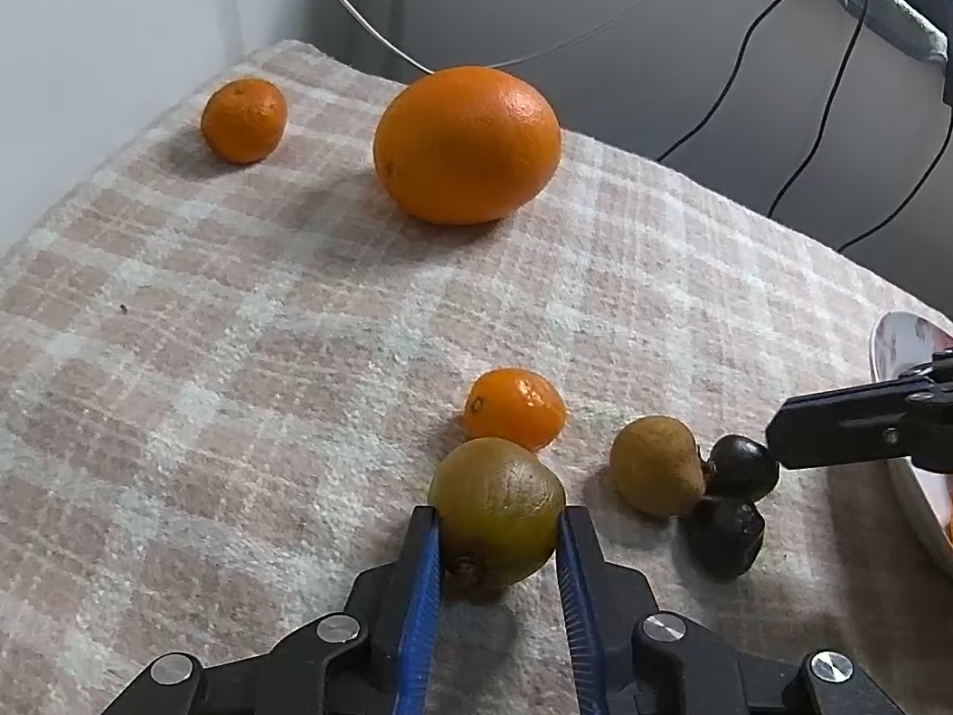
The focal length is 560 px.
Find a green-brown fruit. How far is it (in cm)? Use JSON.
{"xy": [655, 458], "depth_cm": 14.8}
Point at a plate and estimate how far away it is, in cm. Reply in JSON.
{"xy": [906, 339], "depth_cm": 22.9}
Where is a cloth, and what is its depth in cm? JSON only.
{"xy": [193, 409], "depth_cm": 13.4}
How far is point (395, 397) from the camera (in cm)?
15.7
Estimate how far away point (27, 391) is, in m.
0.117
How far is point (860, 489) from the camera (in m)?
0.191
